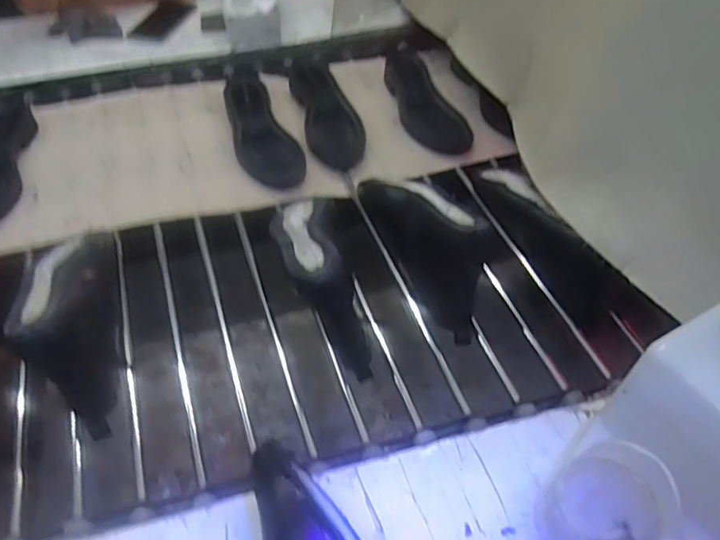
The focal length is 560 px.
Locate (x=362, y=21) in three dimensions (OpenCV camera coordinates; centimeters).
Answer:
(0.5, -51.1, 116.9)

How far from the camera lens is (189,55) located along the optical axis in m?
1.06

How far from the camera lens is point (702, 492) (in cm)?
43.5

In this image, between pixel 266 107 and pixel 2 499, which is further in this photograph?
pixel 266 107

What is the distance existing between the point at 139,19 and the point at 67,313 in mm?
775

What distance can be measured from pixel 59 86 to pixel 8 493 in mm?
752

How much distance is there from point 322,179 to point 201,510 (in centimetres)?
52.5

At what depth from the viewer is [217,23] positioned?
116.4 cm

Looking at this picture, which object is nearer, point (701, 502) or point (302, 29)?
point (701, 502)

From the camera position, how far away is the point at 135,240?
2.731ft

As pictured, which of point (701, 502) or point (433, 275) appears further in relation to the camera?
point (433, 275)

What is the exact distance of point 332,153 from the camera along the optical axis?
910mm

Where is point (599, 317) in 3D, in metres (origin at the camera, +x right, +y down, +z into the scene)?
(0.285, 0.057, 0.666)

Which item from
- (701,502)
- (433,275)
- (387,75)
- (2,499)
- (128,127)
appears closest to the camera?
(701,502)

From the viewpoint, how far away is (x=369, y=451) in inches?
22.30

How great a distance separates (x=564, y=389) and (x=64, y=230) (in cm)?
69.3

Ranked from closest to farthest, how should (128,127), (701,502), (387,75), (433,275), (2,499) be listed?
1. (701,502)
2. (2,499)
3. (433,275)
4. (128,127)
5. (387,75)

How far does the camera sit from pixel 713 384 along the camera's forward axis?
0.41 metres

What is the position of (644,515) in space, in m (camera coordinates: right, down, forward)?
(0.237, 0.204, 0.459)

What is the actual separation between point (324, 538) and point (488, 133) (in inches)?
27.82

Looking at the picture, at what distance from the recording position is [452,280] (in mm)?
668

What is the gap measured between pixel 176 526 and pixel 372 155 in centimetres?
64.0

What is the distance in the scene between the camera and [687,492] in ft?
1.46
